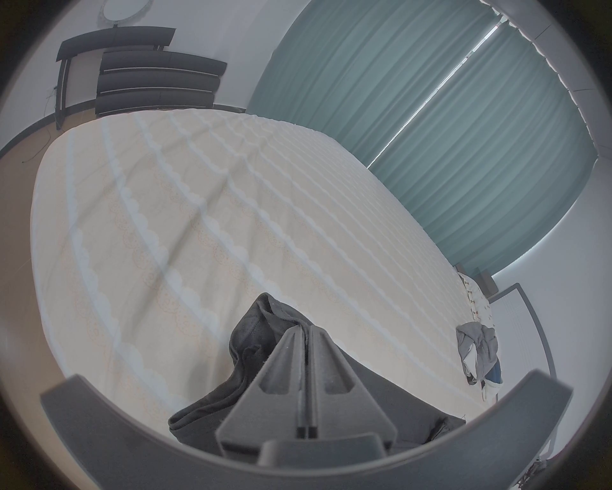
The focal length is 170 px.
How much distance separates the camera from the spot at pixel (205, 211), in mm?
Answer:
199 mm.
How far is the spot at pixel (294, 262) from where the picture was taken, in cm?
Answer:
23.7 cm.
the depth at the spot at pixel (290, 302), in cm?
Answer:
19.9 cm.
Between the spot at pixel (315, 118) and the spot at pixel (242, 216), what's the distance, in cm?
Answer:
174.3 cm.
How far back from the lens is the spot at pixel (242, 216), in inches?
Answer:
9.1 in.
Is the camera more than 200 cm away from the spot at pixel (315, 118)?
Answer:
No.
